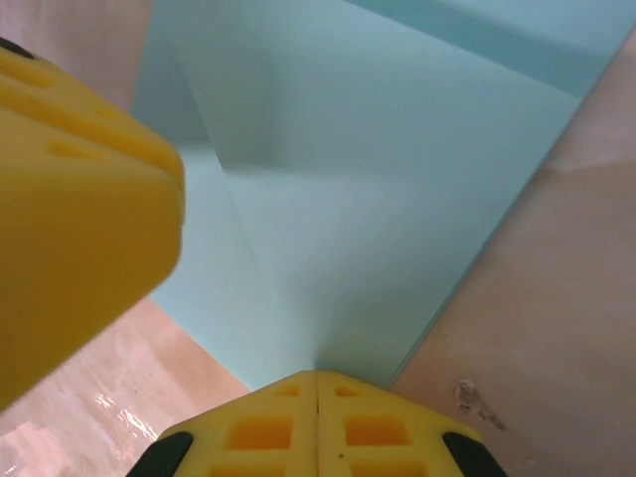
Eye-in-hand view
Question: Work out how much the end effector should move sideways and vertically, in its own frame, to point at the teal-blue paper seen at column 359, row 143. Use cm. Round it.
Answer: 1 to the right, then 6 up

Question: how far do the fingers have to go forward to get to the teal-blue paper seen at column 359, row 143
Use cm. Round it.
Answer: 1

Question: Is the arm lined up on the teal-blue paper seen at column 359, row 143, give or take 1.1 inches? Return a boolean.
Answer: False

